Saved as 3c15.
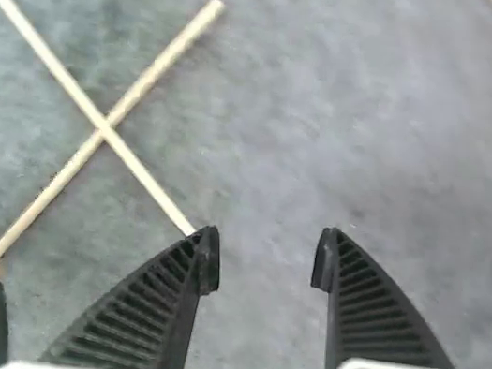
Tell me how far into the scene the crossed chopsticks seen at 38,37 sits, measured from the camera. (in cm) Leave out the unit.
21.8
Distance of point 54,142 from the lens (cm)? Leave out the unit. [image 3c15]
21.9
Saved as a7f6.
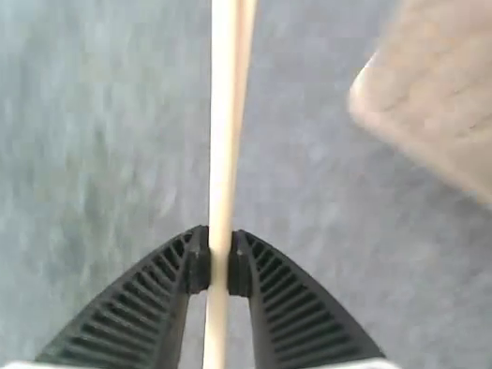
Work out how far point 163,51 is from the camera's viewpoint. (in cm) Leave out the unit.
28.0
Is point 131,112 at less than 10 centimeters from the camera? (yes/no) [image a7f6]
No.
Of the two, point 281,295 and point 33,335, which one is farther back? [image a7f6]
point 33,335
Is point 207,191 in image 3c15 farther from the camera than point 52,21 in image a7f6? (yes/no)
No.
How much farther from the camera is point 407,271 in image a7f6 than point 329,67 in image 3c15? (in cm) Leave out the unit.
4.0
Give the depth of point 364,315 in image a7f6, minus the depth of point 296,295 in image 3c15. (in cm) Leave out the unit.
3.6
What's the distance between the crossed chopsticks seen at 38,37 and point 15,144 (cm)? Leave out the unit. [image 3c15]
5.7
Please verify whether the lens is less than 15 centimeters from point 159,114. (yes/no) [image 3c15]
No.
